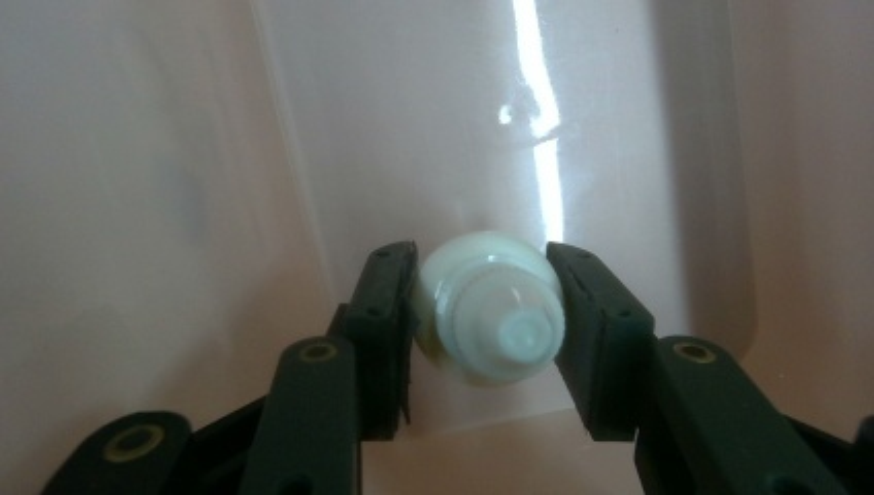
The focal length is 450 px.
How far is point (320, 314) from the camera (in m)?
0.158
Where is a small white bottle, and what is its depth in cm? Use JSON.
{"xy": [487, 293], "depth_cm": 7.4}
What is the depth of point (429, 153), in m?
0.148
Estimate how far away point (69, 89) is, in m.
0.143
